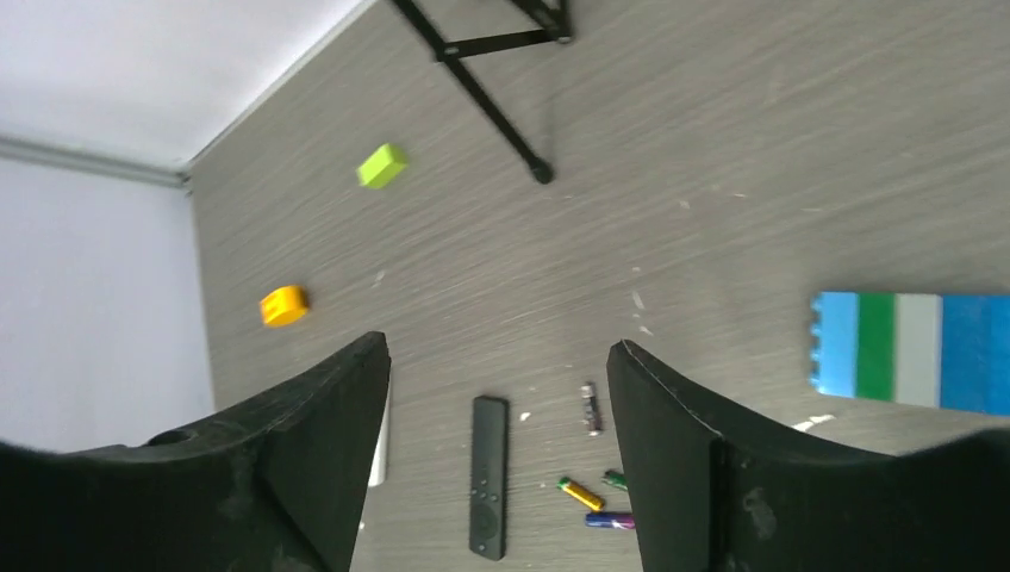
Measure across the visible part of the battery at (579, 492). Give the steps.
Physical size ≈ 4.1 cm
Edges: (559, 479), (601, 507)
Size in the image = sqrt((601 - 559)^2 + (507 - 479)^2) = 50 px
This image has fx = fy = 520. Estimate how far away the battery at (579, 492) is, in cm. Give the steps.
Depth = focal length * physical size / size in the image = 520 * 4.1 / 50 = 42.6 cm
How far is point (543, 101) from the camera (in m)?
0.479
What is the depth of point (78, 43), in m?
0.624
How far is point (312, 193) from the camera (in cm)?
68.1
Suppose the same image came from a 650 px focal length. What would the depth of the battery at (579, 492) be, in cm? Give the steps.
Depth = focal length * physical size / size in the image = 650 * 4.1 / 50 = 53.3 cm
